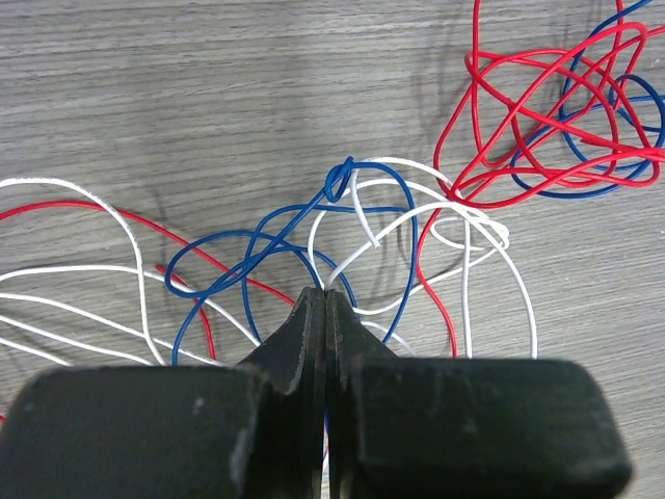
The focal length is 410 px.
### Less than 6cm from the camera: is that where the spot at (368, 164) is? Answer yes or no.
no

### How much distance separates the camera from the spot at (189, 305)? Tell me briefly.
Its depth is about 16.7cm.

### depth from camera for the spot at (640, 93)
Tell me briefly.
It's 18.0cm away.

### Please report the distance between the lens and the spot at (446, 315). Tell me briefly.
I'd say 19.0cm.

